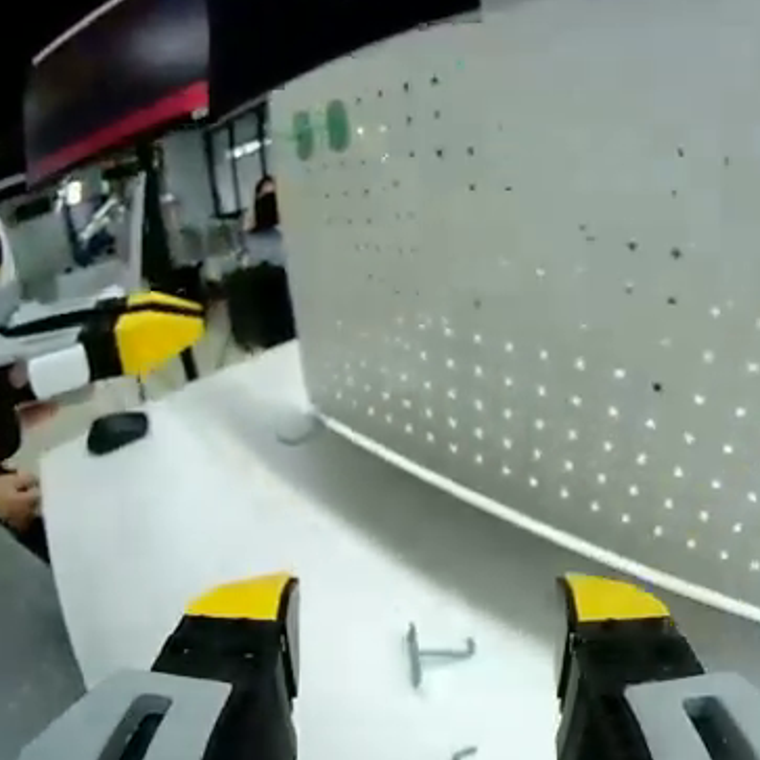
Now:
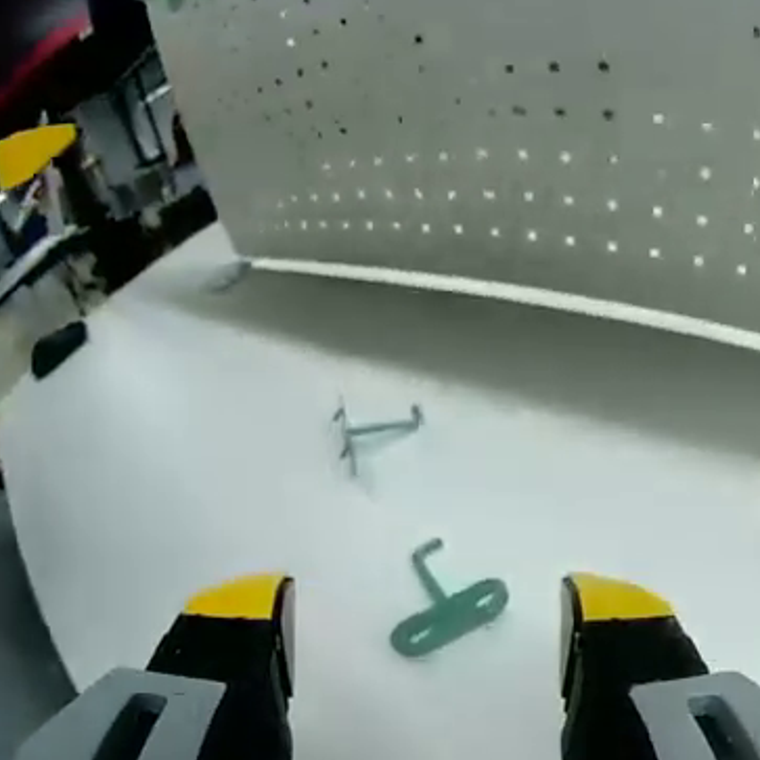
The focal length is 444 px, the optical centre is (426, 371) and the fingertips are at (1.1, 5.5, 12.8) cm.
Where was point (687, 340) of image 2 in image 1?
[678, 598]
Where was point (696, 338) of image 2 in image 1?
[684, 597]
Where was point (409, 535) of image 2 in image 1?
[451, 742]
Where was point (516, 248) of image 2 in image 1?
[552, 478]
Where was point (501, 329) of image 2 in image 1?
[538, 566]
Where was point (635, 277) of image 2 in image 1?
[645, 527]
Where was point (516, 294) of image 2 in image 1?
[546, 528]
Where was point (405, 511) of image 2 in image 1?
[449, 723]
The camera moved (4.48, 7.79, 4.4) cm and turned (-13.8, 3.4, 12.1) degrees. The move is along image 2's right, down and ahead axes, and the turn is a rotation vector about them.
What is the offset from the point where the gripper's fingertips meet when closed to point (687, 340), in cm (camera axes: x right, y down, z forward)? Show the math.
In image 1: (678, 598)
Lens distortion: too large to triangulate
Estimated depth: about 22.7 cm
Right of the camera: about 15.3 cm
Down from the camera: about -1.8 cm
From the fingertips = (right, down, depth) - fingertips = (15.3, -1.8, 22.7) - (1.1, 5.5, 12.8) = (14.2, -7.3, 9.9) cm
Would closing now pinch that exact spot? no
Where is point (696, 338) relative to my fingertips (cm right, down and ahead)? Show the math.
In image 1: (684, 597)
Lens distortion: too large to triangulate
Estimated depth: about 22.6 cm
Right of the camera: about 15.9 cm
Down from the camera: about -2.0 cm
From the fingertips = (right, down, depth) - fingertips = (15.9, -2.0, 22.6) - (1.1, 5.5, 12.8) = (14.8, -7.5, 9.8) cm
Would closing now pinch that exact spot? no
